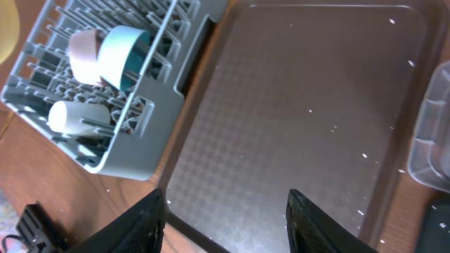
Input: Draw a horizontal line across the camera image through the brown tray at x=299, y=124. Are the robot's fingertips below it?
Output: Yes.
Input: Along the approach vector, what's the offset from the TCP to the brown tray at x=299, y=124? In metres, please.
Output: 0.209m.
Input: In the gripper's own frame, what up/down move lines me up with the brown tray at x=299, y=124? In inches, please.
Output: Down 2.1in.
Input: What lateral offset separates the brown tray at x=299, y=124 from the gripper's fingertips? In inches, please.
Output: Right 4.0in.
